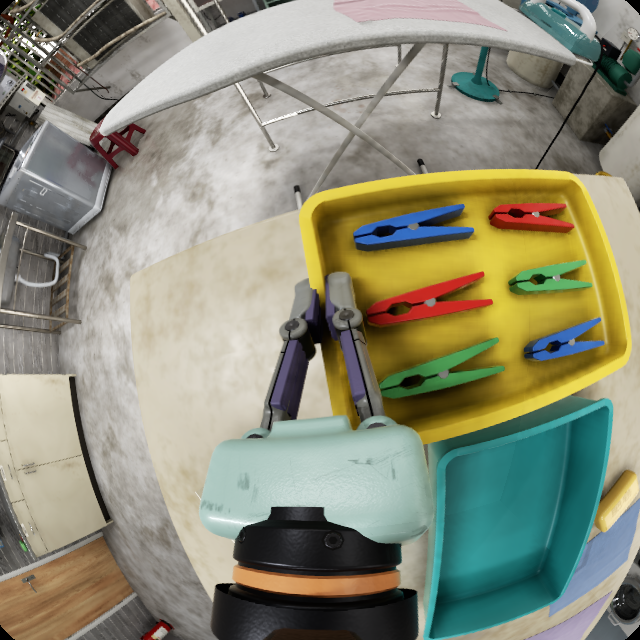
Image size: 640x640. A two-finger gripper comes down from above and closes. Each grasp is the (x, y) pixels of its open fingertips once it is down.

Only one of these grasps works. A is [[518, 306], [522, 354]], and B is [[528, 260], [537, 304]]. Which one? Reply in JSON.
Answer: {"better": "B", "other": "misses"}

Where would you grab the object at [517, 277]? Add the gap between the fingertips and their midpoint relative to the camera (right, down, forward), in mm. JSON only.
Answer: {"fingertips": [[541, 252], [556, 311]], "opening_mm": 39, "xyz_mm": [145, -24, 123]}

